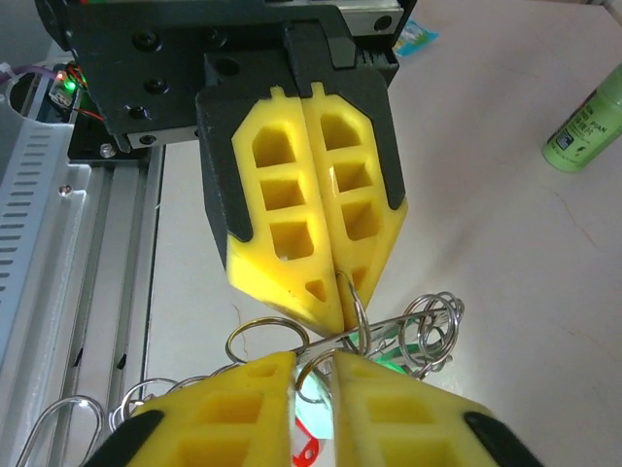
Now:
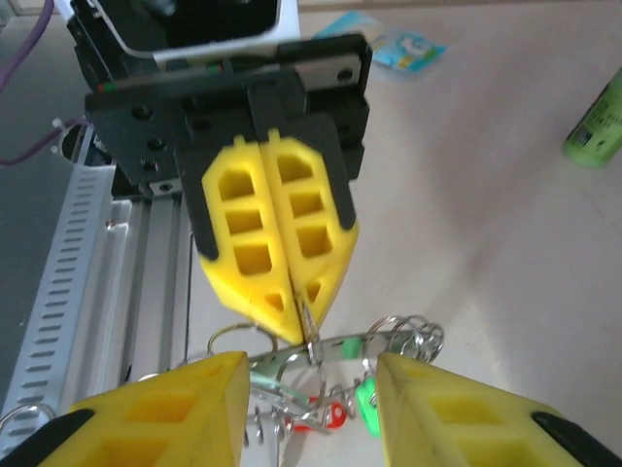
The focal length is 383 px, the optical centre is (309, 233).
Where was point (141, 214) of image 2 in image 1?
[101, 181]
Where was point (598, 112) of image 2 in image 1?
[582, 117]
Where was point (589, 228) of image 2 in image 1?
[562, 232]
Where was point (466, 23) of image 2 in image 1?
[458, 12]
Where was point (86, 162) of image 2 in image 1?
[38, 117]
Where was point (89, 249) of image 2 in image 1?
[39, 216]
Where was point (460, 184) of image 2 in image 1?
[442, 177]
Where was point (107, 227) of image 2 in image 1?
[61, 192]
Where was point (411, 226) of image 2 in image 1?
hidden
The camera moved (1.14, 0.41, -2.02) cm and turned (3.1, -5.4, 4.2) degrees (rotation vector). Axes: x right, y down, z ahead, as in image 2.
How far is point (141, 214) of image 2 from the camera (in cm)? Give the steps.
In image 1: (101, 181)
Lens distortion: small
With the camera's turn undone = (101, 181) rotated by (-3.1, 5.4, -4.2) degrees = (144, 217)
Disparity in x = 144 - 141 = 3 px, too small to triangulate
Depth ~ 37.7 cm
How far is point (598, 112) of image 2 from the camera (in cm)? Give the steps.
In image 1: (582, 117)
Lens distortion: small
With the camera's turn undone = (582, 117) rotated by (-3.1, 5.4, -4.2) degrees = (626, 109)
Disparity in x = 626 - 598 = 28 px
Pixels from centre = 626 - 309 = 317 px
Depth = (focal length * move right - pixels from centre * move ahead) / disparity = (383 * 1.14 - 317 * (-2.02)) / 28 = (436.62 - (-640.34)) / 28 = 1076.96 / 28 = 38.5 cm
